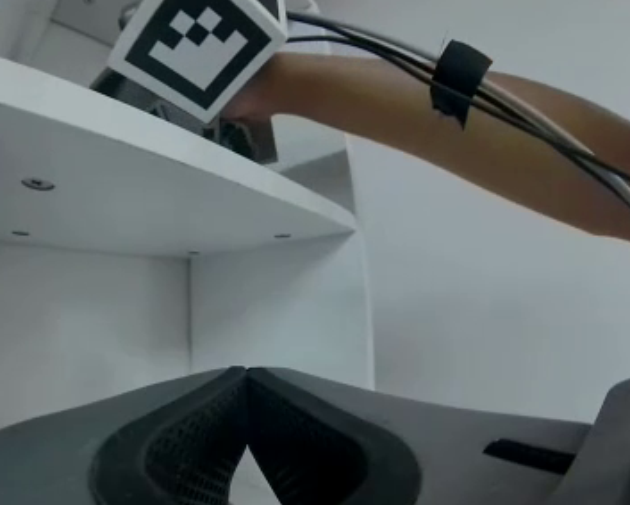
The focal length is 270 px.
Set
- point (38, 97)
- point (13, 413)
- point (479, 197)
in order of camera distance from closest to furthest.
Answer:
point (38, 97), point (13, 413), point (479, 197)

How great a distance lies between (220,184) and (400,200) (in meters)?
0.518

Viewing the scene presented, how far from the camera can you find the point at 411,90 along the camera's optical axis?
153mm

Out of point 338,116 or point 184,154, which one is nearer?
point 184,154

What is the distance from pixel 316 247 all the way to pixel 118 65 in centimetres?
21.3

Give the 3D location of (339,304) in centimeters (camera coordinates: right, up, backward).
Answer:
(2.3, -4.7, -24.8)

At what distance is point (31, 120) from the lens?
42mm

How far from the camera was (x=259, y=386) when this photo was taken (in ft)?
0.308

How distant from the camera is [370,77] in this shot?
155 mm

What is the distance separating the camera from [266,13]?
0.309ft

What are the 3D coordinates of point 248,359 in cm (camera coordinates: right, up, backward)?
(-7.0, -12.2, -28.8)

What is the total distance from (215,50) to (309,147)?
0.609ft

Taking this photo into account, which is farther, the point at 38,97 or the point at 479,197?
the point at 479,197

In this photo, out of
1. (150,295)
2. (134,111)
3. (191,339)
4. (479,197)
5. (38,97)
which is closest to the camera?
(38,97)

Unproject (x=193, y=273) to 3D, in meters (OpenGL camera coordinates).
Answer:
(-0.163, -0.031, -0.340)

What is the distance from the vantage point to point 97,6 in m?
0.179

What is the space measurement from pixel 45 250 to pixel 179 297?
179 millimetres

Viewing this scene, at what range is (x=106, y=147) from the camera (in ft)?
0.212

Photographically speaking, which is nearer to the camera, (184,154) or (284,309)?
(184,154)

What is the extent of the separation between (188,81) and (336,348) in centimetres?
23.4

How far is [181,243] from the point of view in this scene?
236mm

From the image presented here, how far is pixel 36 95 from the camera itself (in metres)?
0.040

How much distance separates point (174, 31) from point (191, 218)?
108mm
